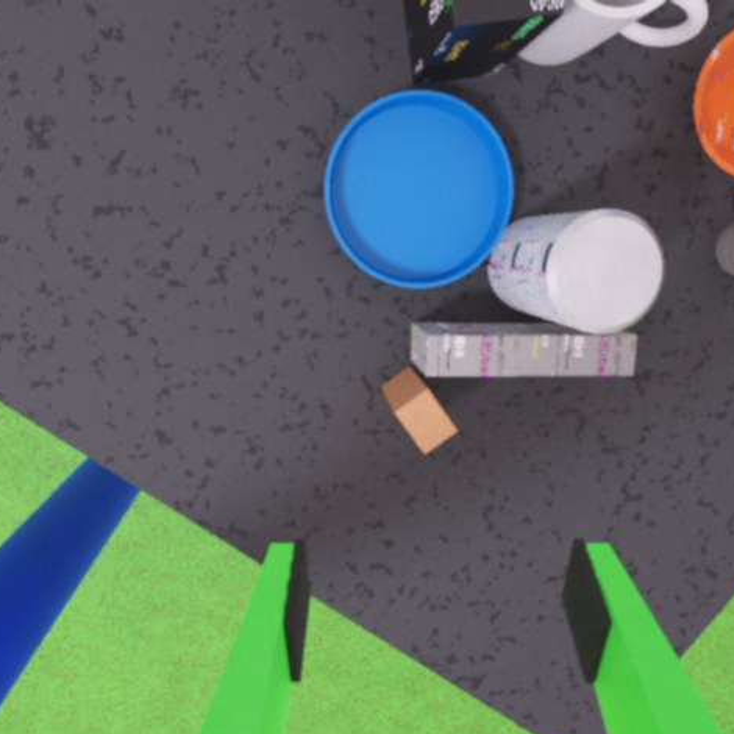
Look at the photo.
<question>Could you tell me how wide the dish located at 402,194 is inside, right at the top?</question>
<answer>~4.6 inches.</answer>
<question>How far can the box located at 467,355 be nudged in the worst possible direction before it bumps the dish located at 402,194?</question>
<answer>~1.0 inches.</answer>
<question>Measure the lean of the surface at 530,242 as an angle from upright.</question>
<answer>~0 deg.</answer>
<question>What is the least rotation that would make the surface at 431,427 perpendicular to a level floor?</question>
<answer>~90 deg.</answer>
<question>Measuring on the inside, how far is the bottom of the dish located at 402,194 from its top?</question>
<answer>~0.7 inches.</answer>
